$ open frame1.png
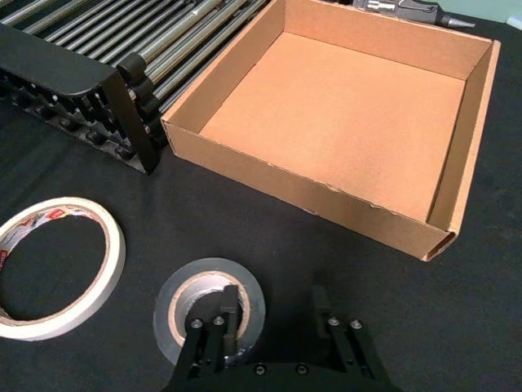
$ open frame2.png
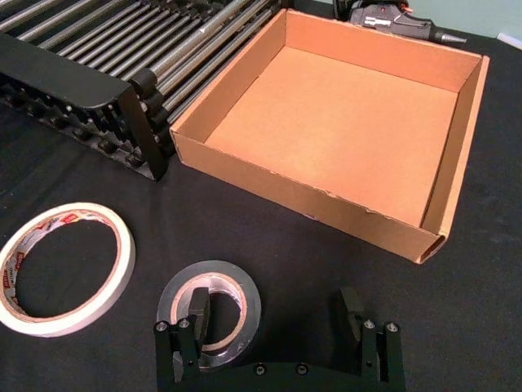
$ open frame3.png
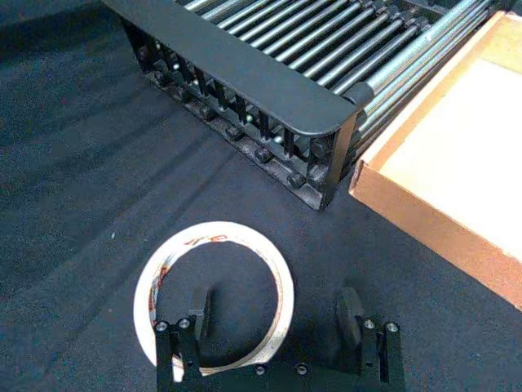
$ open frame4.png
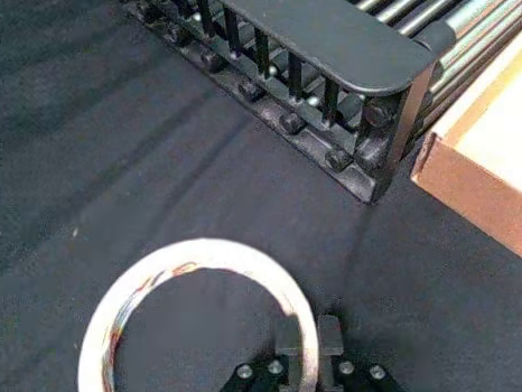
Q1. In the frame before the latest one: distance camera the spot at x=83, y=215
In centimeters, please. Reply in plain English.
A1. The spot at x=83, y=215 sits about 23.1cm away.

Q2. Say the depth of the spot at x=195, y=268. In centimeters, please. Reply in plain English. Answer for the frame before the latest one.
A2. About 20.5cm from the camera.

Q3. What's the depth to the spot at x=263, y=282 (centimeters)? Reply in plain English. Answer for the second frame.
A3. It's 21.3cm away.

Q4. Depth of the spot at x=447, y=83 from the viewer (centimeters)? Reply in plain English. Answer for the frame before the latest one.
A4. Roughly 24.6cm from the viewpoint.

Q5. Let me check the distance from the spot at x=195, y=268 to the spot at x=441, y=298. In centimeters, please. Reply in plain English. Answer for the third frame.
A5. Approximately 14.8cm.

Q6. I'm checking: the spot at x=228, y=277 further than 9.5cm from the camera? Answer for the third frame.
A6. yes

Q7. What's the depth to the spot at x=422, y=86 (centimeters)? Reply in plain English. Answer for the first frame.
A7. I'd estimate 29.4cm.

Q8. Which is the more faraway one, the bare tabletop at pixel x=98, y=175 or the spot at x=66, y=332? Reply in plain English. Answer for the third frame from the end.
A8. Probably the bare tabletop at pixel x=98, y=175.

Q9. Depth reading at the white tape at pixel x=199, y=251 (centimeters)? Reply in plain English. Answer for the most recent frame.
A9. It's 20.0cm away.

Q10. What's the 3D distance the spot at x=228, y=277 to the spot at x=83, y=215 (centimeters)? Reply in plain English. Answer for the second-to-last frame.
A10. It comes to 11.8cm.

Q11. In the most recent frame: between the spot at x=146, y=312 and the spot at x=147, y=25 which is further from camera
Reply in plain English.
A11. The spot at x=147, y=25, I'd say.

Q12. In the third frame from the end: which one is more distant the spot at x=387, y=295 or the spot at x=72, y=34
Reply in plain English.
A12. It would be the spot at x=72, y=34.

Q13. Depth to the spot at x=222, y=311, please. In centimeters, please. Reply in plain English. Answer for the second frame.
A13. The depth is 20.3cm.

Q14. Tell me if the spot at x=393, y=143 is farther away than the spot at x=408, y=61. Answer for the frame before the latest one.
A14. yes

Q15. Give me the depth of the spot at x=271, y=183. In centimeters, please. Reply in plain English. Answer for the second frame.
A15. I'd say 22.8cm.

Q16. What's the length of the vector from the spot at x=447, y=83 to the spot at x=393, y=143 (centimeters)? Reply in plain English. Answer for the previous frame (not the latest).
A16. 7.9cm or so.

